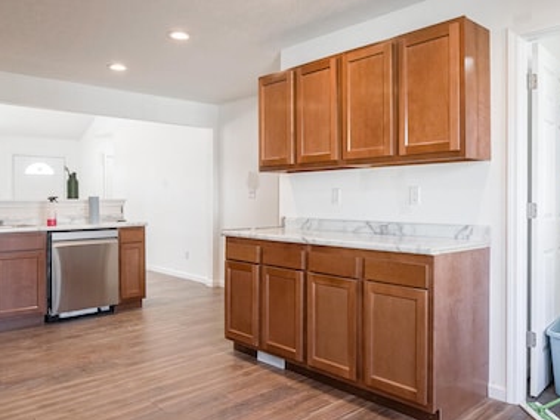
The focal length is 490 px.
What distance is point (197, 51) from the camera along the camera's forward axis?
4.30 meters

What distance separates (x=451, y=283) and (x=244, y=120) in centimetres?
430

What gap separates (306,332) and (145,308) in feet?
9.67

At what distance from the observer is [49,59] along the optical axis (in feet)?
15.4

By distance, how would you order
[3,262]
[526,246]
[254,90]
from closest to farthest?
[526,246], [3,262], [254,90]

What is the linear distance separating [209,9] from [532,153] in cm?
227

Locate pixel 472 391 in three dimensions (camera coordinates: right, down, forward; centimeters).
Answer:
(107, 101, 259)

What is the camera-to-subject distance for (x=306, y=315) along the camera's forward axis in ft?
10.0

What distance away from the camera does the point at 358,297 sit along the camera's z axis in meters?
2.71

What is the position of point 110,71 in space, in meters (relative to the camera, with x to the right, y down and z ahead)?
(-1.64, -1.36, 5.07)

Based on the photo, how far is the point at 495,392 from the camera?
269 centimetres

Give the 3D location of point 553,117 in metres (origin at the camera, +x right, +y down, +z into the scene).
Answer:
(1.70, -0.57, 2.83)

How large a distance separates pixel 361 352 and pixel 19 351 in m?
2.82

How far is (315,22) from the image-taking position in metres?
3.48

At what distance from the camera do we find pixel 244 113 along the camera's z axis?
6.23 meters

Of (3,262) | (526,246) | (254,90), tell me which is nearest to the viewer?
(526,246)

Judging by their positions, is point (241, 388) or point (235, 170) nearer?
point (241, 388)

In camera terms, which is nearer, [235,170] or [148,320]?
[148,320]

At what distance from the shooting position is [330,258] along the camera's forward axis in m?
2.88

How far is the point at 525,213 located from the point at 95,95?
15.7 feet

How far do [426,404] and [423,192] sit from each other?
1292 mm

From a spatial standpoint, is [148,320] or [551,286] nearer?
[551,286]

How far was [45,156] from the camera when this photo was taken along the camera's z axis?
11.3 metres
